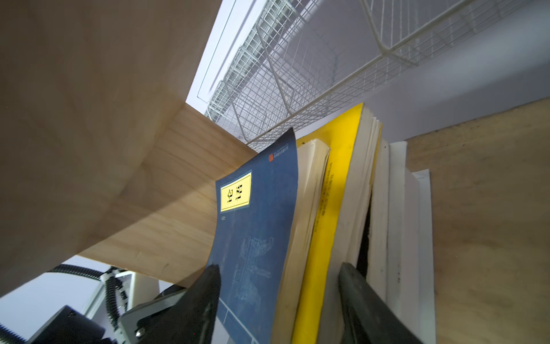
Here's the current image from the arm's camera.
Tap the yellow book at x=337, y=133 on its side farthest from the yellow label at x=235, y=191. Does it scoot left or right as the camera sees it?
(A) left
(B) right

(A)

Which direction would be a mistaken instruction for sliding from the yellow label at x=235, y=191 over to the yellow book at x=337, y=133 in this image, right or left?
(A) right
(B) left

(B)

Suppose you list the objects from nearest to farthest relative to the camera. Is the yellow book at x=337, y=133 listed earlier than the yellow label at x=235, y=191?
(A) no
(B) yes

(B)

